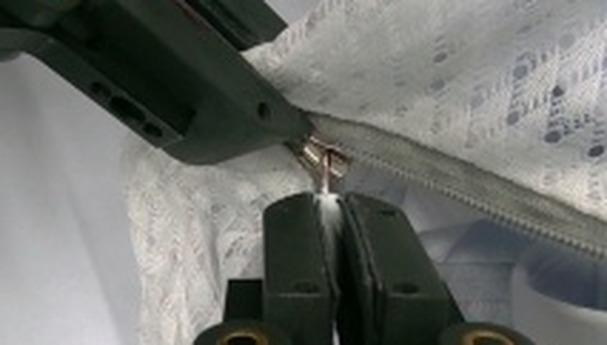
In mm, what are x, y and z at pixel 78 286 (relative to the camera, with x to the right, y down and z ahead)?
(-54, 28, 145)

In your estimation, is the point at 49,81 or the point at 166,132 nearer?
the point at 166,132

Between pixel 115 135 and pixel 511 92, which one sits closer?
pixel 511 92

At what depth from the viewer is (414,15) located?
95 mm

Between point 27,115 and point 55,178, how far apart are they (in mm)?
21

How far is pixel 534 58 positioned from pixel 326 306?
49 millimetres

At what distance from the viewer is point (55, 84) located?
0.556 ft

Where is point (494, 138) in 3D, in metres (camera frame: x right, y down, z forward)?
(0.029, -0.005, 0.097)

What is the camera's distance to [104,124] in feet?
0.54

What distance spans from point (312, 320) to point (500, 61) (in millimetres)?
49

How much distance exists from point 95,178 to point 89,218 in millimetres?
11

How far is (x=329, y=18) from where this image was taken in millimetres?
99

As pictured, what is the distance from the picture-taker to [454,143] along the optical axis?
100mm

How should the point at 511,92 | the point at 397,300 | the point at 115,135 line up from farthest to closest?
the point at 115,135 > the point at 511,92 > the point at 397,300

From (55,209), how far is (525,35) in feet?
0.38

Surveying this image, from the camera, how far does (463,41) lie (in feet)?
0.31

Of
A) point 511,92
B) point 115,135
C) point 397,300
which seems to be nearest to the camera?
point 397,300

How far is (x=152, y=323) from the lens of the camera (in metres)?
0.14

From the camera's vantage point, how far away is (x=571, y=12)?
0.09 metres

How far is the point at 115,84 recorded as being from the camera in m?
0.10

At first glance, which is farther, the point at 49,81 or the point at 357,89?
the point at 49,81

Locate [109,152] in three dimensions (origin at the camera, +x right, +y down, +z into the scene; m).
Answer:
(-0.051, -0.005, 0.161)

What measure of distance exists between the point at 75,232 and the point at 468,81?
4.01 inches
